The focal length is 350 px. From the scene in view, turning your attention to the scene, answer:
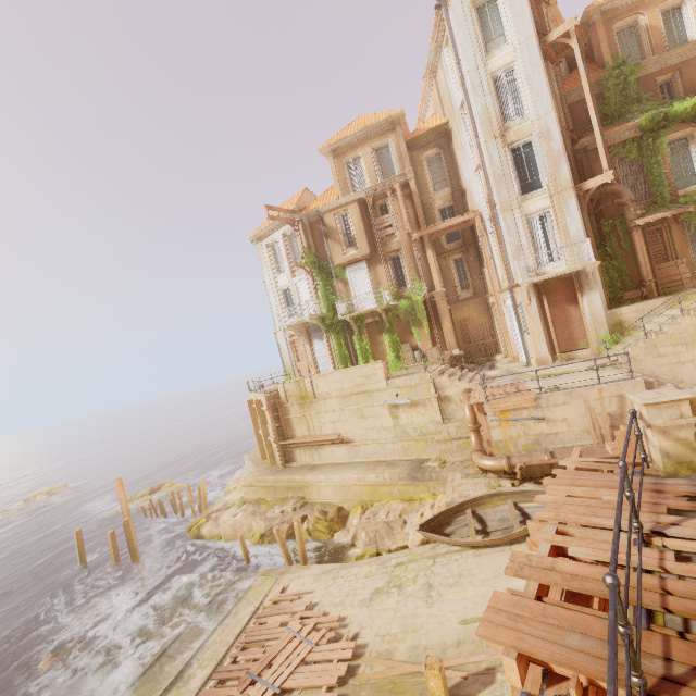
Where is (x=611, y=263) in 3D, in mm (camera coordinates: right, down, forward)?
(13960, -4462, 18422)

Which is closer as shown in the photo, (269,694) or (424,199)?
(269,694)

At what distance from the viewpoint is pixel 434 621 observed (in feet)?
33.2

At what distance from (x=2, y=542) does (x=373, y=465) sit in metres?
41.7

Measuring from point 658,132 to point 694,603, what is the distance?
78.4 feet

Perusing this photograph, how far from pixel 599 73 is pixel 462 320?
52.4 feet

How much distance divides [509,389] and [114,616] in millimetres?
22075

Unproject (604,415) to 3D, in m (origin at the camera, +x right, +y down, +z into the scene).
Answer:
(9.28, 2.46, 12.61)

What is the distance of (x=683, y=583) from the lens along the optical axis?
330cm

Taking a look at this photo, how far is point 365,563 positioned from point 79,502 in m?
45.6

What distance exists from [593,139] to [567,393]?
14.5 m

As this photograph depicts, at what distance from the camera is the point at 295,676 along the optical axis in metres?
10.0

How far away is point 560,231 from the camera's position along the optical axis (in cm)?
1772

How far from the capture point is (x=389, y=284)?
24.7 m

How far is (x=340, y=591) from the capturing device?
44.0ft

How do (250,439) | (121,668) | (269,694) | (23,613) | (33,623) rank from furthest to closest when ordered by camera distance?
(250,439) > (23,613) > (33,623) > (121,668) > (269,694)

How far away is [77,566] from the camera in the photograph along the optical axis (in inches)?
1000

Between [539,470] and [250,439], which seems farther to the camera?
[250,439]

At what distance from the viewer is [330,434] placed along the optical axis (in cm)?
2205

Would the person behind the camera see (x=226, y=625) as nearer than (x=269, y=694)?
No

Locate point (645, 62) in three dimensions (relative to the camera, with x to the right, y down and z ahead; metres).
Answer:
(16.69, -16.02, 19.53)

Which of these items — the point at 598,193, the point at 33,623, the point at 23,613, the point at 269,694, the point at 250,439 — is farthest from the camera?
the point at 250,439

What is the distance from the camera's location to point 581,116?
68.5 feet
